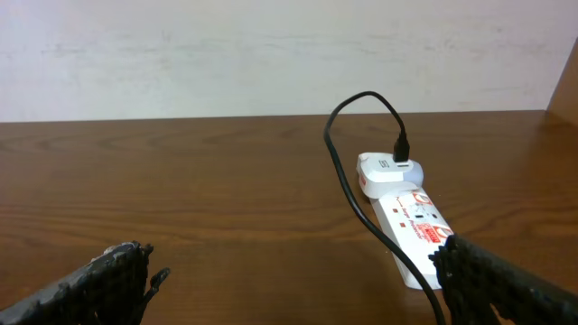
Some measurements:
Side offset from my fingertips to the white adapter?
0.129 metres to the right
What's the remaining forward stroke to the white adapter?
Approx. 0.177 metres
